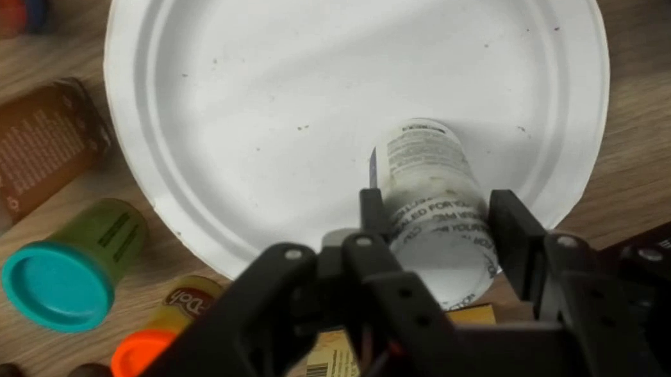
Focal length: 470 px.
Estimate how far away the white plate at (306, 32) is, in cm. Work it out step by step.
Physical size ≈ 21.7 cm
Opposite edges: (109, 99), (607, 99)
Size in pixels = 607 − 109 = 498 px
Depth = focal length × physical size / size in pixels = 470 × 21.7 / 498 = 20.5 cm
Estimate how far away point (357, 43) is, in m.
0.210
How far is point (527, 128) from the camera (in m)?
0.216
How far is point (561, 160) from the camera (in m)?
0.210
